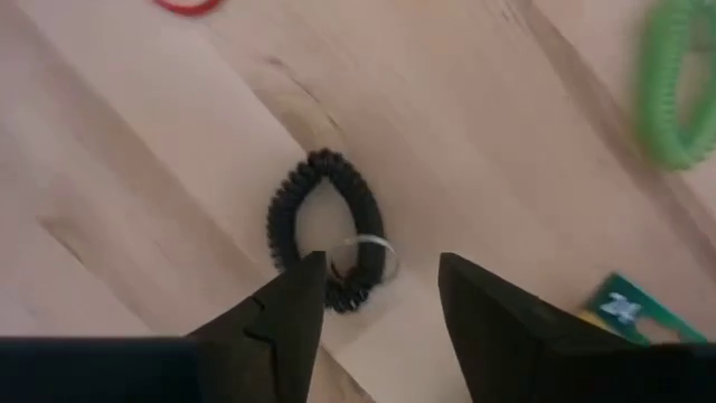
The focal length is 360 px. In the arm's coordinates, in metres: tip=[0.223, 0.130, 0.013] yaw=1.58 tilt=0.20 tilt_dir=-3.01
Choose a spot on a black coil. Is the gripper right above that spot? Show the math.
Black coil: at (327, 166)
Spot straight below the gripper: (385, 248)
Gap right in the image ≈ -0.021 m
Gap up in the image ≈ 0.029 m
Image right, in the arm's axes = (cos(yaw), sin(yaw)) = (cos(1.58), sin(1.58)) = (-0.009, 1.000)
Image up, in the arm's axes = (-sin(yaw), cos(yaw)) = (-1.000, -0.009)
Move = gap right × image right + gap up × image up = -0.021 × (-0.009, 1.000) + 0.029 × (-1.000, -0.009) = (-0.029, -0.021) m
Target = tip + move = (0.223, 0.130) + (-0.029, -0.021) = (0.194, 0.109) m
Length of the move = √((-0.029)² + (-0.021)²) = 0.036 m
Lined up (within 0.02 m)? 0.036 ≥ 0.02, so no
